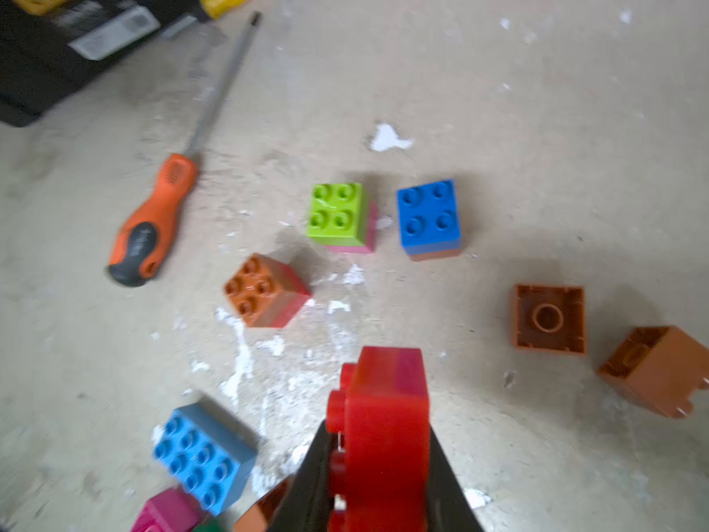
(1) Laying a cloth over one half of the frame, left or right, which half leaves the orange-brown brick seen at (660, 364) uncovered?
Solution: left
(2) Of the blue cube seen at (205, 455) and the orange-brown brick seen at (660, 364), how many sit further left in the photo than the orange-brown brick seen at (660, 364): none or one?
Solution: one
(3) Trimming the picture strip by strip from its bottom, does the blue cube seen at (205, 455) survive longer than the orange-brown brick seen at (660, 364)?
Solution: no
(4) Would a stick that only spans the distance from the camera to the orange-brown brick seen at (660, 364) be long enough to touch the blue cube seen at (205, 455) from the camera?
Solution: no
